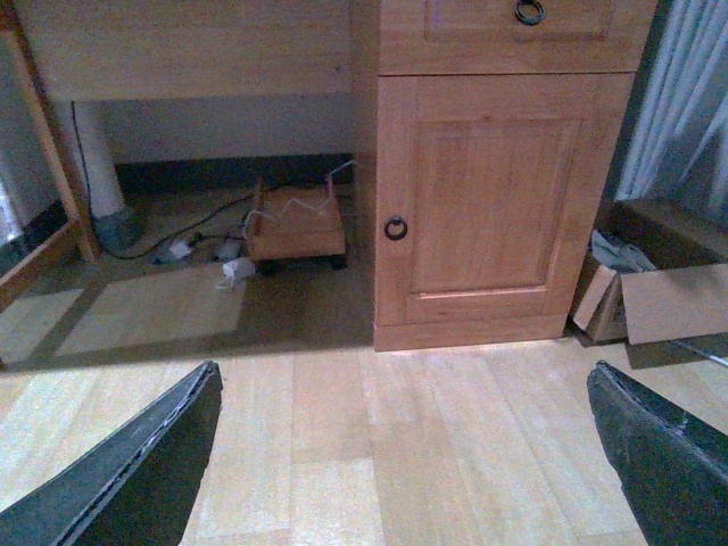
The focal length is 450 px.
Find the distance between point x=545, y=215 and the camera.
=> 80.9 centimeters
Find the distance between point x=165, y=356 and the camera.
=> 94.1 centimeters
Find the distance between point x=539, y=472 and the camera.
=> 69.0 centimeters
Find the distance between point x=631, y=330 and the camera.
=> 80.6 centimeters
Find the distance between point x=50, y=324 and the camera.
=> 103.9 centimeters
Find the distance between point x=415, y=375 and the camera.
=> 87.3 centimeters
